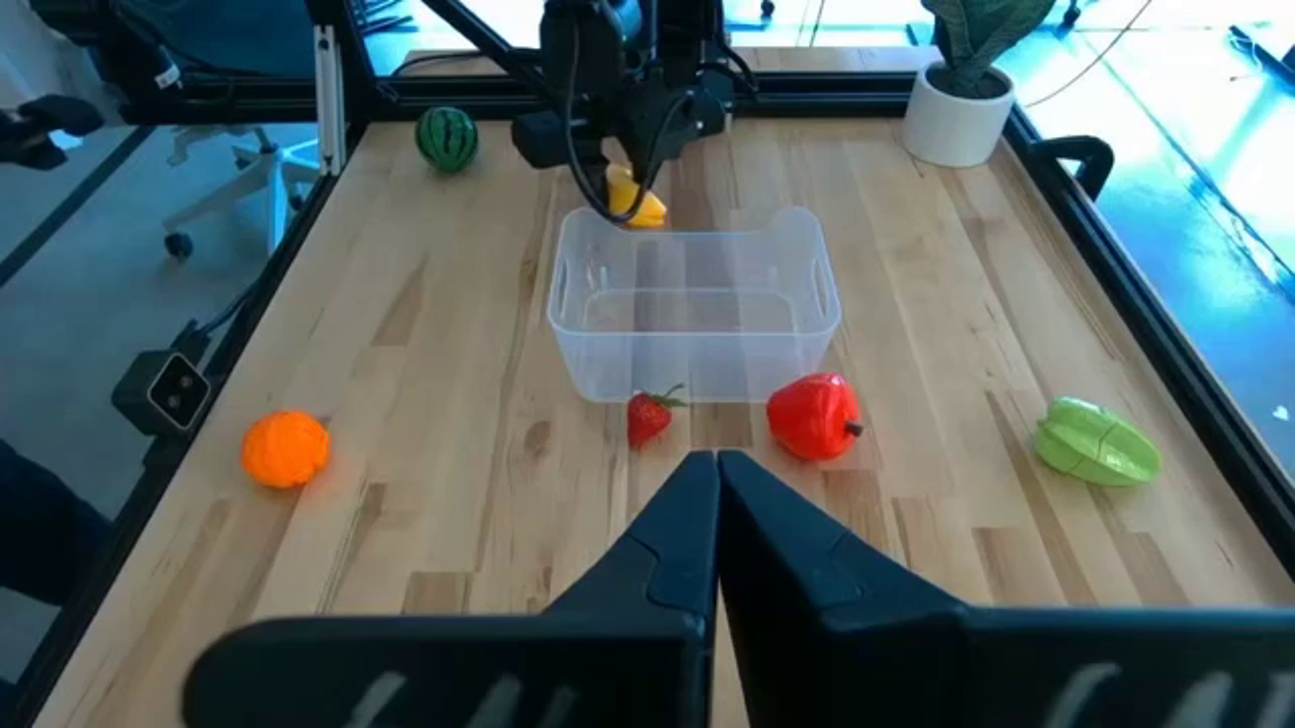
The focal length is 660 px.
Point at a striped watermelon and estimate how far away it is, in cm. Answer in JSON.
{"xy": [442, 130], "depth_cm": 64.9}
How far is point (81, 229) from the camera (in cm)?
185.9
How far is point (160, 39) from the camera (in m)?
0.708
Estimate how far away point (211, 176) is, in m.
2.013
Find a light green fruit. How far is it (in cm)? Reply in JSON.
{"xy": [1089, 443], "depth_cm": 43.8}
